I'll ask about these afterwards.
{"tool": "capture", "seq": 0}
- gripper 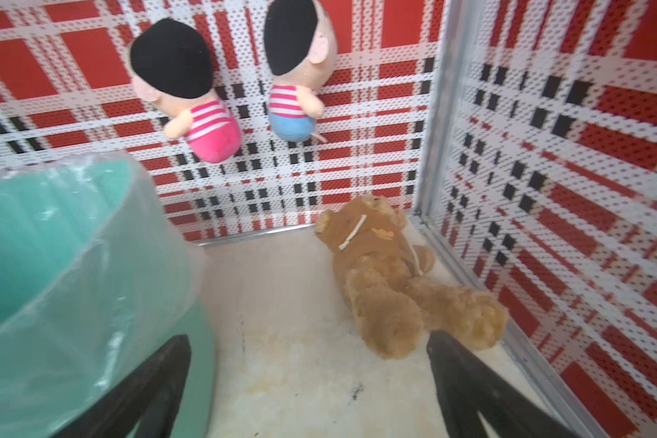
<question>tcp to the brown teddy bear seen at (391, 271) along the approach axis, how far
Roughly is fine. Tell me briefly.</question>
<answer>206 mm along the approach axis.</answer>
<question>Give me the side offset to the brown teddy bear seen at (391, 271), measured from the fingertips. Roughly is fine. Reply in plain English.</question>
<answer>Roughly 113 mm to the right for the brown teddy bear seen at (391, 271).</answer>
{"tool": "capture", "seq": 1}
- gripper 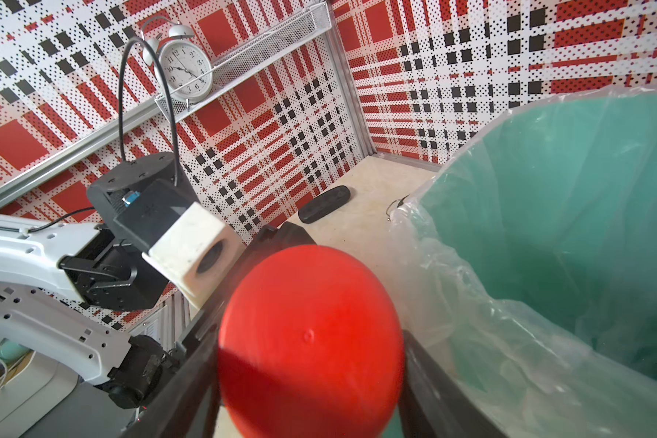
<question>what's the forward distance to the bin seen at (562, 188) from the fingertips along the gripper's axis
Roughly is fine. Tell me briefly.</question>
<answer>It's 174 mm.</answer>
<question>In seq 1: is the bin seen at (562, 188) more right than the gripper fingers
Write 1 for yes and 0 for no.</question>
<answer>1</answer>
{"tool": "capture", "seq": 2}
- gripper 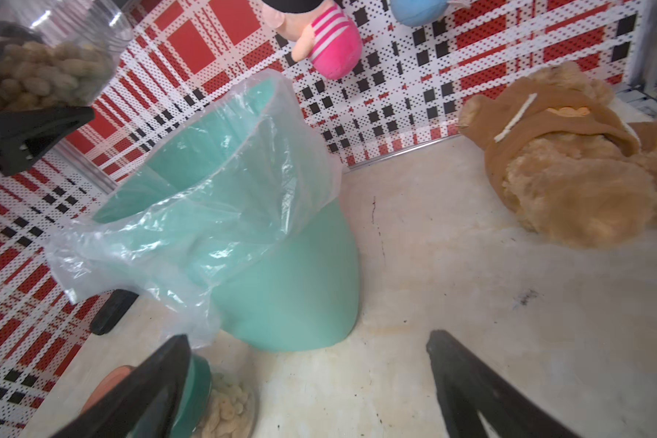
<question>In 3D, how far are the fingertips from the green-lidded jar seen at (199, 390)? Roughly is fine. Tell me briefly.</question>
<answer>219 mm away.</answer>
